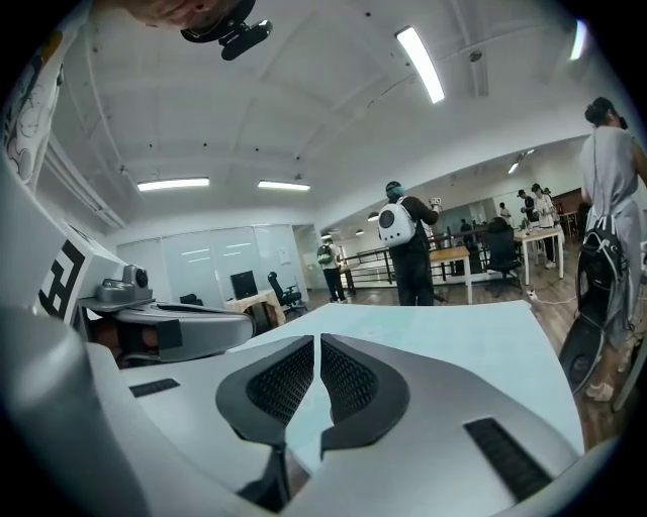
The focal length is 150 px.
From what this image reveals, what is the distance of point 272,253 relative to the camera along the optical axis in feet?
12.108

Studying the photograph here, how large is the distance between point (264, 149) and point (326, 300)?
12.226ft

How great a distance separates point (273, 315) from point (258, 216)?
239.9cm

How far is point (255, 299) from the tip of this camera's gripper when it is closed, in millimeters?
2655

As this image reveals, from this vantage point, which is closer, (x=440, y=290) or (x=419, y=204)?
(x=419, y=204)

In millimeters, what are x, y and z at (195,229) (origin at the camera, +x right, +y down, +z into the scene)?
(-2733, -656, 2741)

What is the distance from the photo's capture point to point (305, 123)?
224.9cm

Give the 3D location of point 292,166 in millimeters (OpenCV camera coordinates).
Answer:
(-708, -2293, 3361)

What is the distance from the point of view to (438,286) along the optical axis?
2442 millimetres

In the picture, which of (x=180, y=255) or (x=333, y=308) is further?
(x=180, y=255)

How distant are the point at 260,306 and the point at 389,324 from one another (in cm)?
300.5

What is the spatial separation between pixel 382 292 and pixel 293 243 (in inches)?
100.31

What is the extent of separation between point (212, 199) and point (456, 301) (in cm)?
501.6

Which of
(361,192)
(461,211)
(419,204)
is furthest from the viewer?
(461,211)

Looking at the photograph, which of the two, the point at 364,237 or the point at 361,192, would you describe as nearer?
the point at 361,192

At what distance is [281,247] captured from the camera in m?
3.854

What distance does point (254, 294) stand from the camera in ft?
8.469

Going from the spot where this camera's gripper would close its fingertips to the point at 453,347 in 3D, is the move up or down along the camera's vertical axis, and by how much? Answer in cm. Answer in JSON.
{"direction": "down", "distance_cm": 21.0}

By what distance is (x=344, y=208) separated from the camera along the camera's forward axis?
3.828 meters

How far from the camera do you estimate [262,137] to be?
7.601 feet

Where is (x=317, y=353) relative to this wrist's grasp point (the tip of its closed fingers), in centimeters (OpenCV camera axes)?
(-0.8, 31.2, 43.2)

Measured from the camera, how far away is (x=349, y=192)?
3.601m

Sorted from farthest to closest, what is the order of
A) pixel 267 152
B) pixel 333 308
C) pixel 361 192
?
pixel 361 192 > pixel 267 152 > pixel 333 308

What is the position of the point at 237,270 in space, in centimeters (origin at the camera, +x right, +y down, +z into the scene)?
(-188.2, 22.8, 315.1)

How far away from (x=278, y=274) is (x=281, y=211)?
5.545 feet

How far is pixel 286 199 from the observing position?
4.109 metres

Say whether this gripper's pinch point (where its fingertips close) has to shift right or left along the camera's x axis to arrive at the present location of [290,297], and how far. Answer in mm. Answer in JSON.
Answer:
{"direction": "left", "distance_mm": 663}
